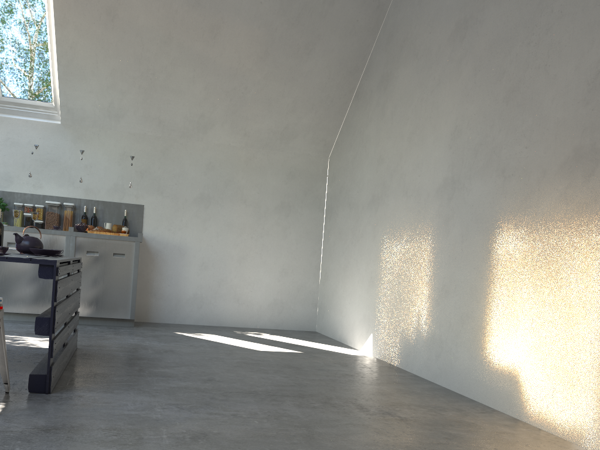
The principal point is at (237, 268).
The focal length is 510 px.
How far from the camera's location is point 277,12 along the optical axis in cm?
543

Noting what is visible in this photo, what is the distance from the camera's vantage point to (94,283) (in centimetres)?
584

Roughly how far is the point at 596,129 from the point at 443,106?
162cm

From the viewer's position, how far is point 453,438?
9.23 feet

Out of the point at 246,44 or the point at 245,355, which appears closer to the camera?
the point at 245,355

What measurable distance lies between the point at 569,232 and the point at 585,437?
1163mm

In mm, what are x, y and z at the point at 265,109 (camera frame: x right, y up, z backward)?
(370, 1958, -6294)

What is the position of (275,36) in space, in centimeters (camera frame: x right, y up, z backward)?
(45, 255, -562)

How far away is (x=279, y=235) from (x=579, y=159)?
4.09m

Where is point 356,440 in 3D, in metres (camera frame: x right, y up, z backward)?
(0.61, -0.89, -2.65)

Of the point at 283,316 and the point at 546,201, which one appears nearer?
the point at 546,201

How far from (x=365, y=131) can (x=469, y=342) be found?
2.92m

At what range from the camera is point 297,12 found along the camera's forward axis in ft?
17.9

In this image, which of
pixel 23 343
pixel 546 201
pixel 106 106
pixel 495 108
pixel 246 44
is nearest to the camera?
pixel 546 201

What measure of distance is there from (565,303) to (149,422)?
2.49m

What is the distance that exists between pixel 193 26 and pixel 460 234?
3501mm

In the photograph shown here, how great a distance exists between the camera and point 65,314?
3.50m

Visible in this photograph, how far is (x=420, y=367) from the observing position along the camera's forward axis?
14.6 feet

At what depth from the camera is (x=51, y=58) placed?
227 inches

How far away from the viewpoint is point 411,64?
16.2 feet

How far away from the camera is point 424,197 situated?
457 centimetres

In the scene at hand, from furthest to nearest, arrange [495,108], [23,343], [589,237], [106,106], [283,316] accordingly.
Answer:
[283,316] > [106,106] > [23,343] > [495,108] > [589,237]

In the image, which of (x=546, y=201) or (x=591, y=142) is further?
(x=546, y=201)
